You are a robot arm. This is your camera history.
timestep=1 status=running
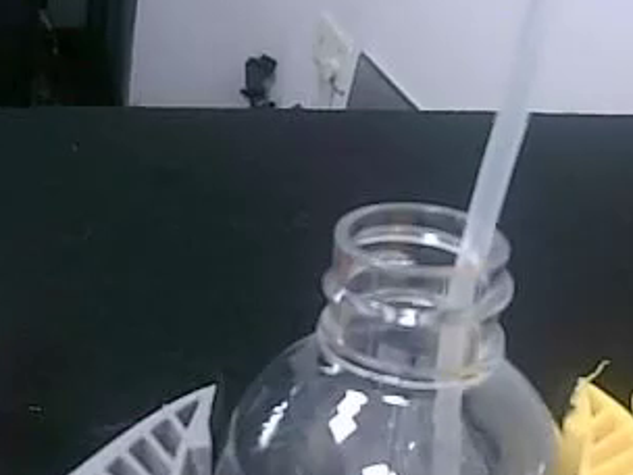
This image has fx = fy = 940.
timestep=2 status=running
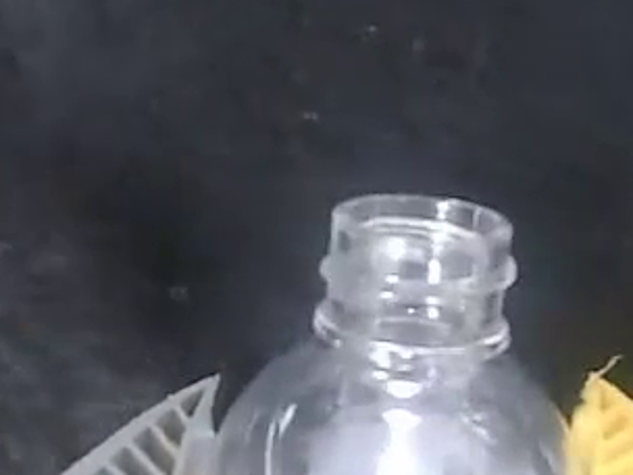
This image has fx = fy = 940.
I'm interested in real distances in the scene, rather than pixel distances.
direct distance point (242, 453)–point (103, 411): 3.1 centimetres
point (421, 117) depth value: 11.9 centimetres
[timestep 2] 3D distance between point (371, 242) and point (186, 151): 3.0 centimetres
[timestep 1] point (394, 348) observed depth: 10.6 centimetres
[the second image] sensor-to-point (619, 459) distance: 10.9 centimetres
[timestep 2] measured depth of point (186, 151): 12.5 centimetres
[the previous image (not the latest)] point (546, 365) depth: 40.3 centimetres
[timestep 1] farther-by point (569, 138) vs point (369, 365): 53.4 centimetres
